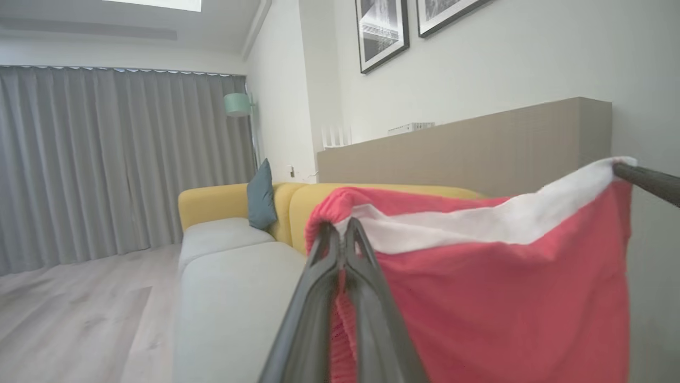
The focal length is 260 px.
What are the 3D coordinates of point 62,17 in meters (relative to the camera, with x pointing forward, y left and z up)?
(2.296, 2.688, 1.806)

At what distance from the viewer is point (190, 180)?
10.852ft

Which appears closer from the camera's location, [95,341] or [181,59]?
[95,341]

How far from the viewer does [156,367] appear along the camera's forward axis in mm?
1075

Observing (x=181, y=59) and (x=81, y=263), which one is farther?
(x=181, y=59)

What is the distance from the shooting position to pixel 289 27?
201.9 cm

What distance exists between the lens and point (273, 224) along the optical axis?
1867 mm

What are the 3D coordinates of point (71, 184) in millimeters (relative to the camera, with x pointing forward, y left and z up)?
(2696, 2926, 201)

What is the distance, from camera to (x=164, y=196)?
10.398ft

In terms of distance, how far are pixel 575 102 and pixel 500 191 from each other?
0.28 meters

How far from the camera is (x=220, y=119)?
344.5 centimetres

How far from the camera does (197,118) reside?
330.4 centimetres

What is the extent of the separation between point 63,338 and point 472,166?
2.16 metres

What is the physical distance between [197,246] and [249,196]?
555 millimetres

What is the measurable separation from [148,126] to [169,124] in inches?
8.92

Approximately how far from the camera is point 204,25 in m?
2.81

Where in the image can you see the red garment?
(504, 298)

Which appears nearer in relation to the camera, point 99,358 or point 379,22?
point 99,358
